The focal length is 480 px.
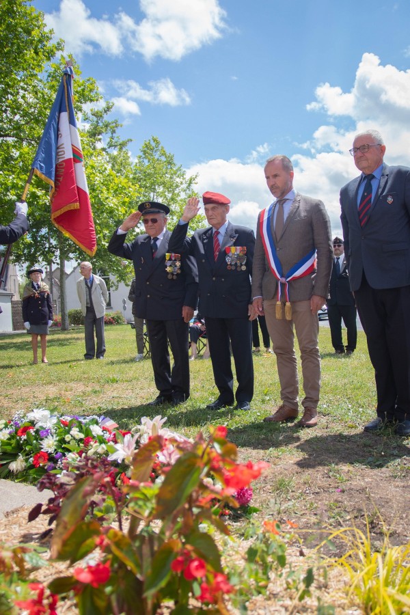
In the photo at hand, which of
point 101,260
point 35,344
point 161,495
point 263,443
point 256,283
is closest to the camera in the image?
point 161,495

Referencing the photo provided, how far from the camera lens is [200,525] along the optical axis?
2.15 meters

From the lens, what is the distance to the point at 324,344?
12.7m

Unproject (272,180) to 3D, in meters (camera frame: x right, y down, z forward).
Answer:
(0.62, -1.16, 4.37)

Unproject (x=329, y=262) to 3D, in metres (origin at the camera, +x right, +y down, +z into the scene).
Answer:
(1.10, -0.40, 4.24)

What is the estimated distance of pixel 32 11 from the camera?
1672 cm

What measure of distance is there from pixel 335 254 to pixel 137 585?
32.1ft

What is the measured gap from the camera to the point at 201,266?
17.2 ft

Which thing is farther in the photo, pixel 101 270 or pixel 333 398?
pixel 101 270

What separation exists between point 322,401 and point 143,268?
2.50m

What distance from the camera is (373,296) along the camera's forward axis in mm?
3988

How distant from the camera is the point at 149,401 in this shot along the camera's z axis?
5809mm

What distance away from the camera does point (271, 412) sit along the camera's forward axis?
4.93 meters

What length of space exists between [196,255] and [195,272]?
0.27 m

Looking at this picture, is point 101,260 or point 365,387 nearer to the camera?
point 365,387

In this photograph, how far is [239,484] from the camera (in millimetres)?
1197

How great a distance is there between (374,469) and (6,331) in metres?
29.6

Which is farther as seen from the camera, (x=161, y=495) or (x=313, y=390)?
(x=313, y=390)

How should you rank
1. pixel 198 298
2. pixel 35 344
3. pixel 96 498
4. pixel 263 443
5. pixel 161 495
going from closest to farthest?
pixel 161 495
pixel 96 498
pixel 263 443
pixel 198 298
pixel 35 344

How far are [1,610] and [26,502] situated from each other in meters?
1.36

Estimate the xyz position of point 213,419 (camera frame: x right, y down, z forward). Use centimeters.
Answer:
(8, 107, 459)

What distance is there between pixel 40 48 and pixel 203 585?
1978cm

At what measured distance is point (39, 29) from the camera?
16891mm
